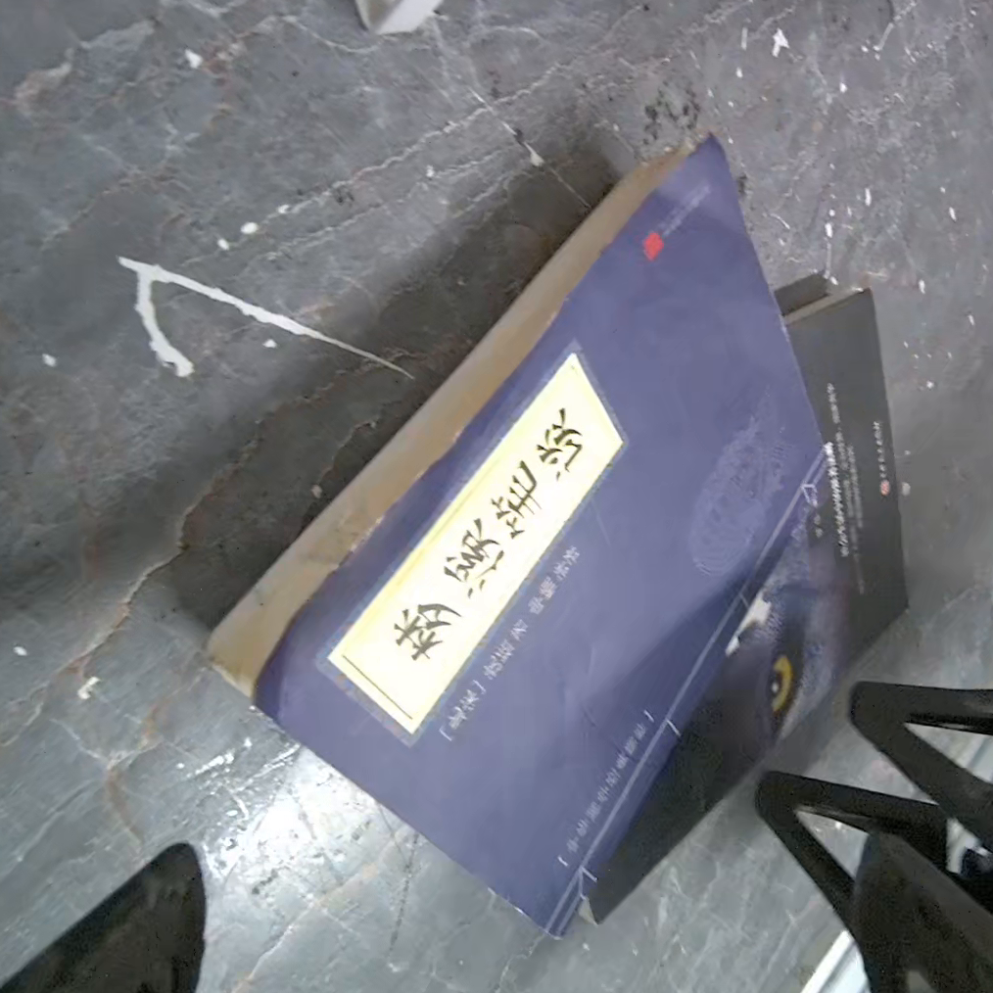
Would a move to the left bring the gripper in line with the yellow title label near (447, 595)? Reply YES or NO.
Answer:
YES.
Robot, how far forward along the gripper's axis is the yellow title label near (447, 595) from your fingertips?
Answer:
6.9 centimeters from the fingertips.
